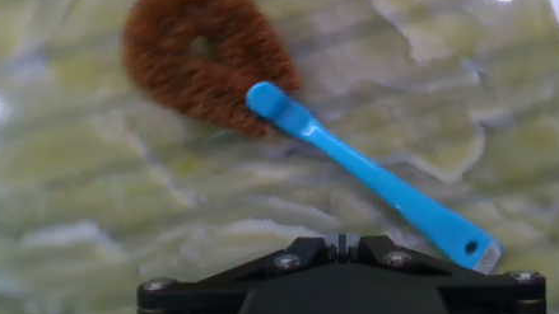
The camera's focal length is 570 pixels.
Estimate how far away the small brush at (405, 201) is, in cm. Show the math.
Real size ≈ 18.3 cm
Edge pixels: (250, 90), (494, 265)
Size in the image = √((494 − 250)² + (265 − 90)²) = 300 px
Depth = focal length × real size ÷ size in the image = 570 × 18.3 ÷ 300 = 34.8 cm
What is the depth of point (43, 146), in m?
0.354
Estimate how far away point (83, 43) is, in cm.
35.5
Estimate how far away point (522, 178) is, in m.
0.364
